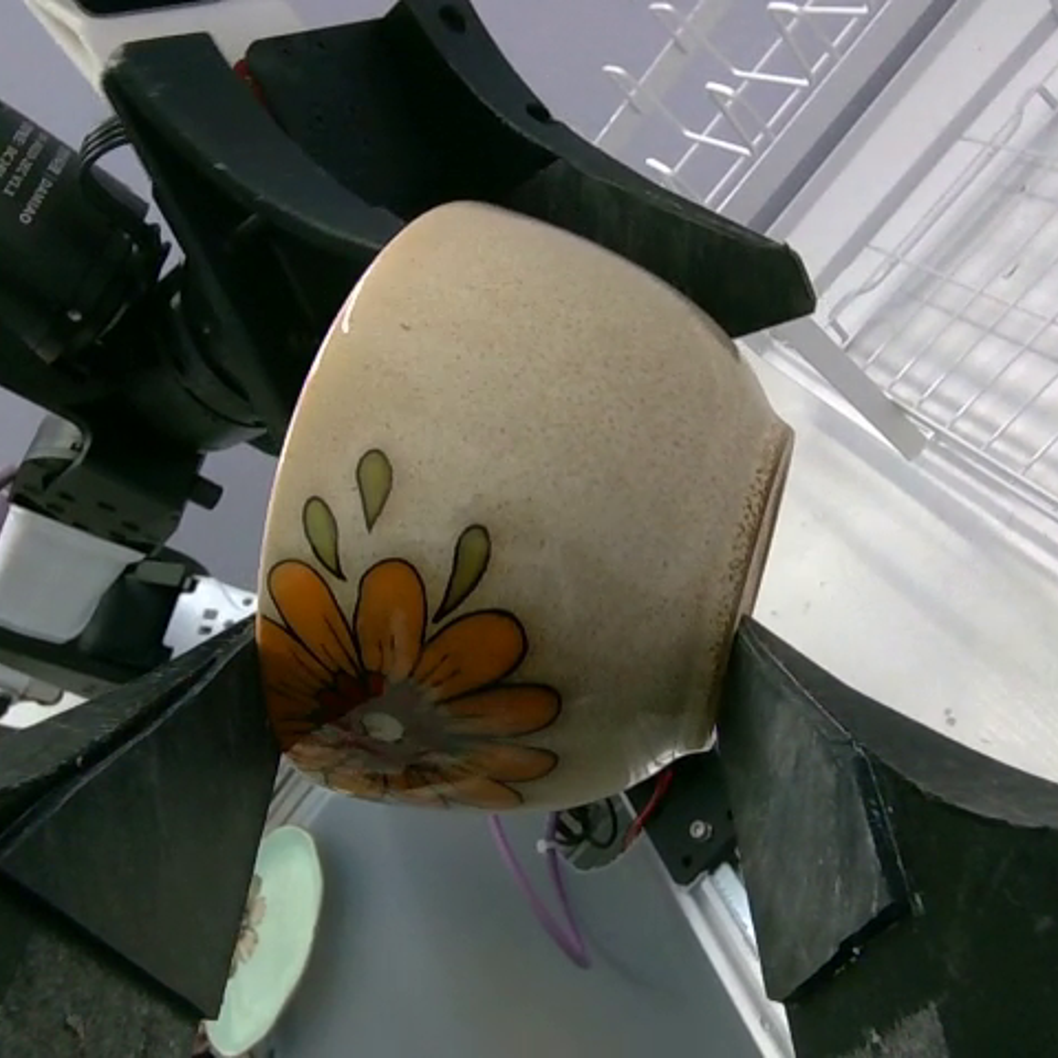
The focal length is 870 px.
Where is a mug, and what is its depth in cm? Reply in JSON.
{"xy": [536, 457], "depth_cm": 11.9}
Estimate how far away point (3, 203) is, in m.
0.22
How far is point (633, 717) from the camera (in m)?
0.13
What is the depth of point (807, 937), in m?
0.10
